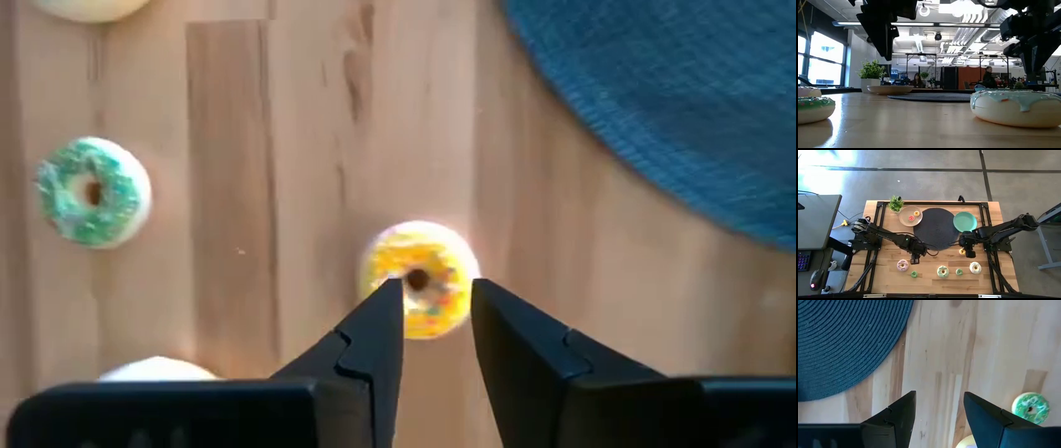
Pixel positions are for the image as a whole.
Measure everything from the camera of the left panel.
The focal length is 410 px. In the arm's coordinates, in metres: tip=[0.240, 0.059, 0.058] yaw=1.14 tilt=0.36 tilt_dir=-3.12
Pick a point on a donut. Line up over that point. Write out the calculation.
Donut: pixel (420, 269)
Going straight down, the gripper lands at: (455, 264)
Error right in the image ≈ -0.014 m
Error up in the image ≈ -0.003 m
Image right, in the arm's axes = (cos(yaw), sin(yaw)) = (cos(1.14), sin(1.14)) = (0.418, 0.909)
Image up, in the arm's axes = (-sin(yaw), cos(yaw)) = (-0.909, 0.418)
Move = error right × image right + error up × image up = -0.014 × (0.418, 0.909) + (-0.003) × (-0.909, 0.418) = (-0.003, -0.014) m
Goal = tip + move = (0.240, 0.059) + (-0.003, -0.014) = (0.237, 0.045) m
Distance to move = √((-0.003)² + (-0.014)²) = 0.014 m
Lined up before moving (within 0.02 m)? 0.014 < 0.02, so yes
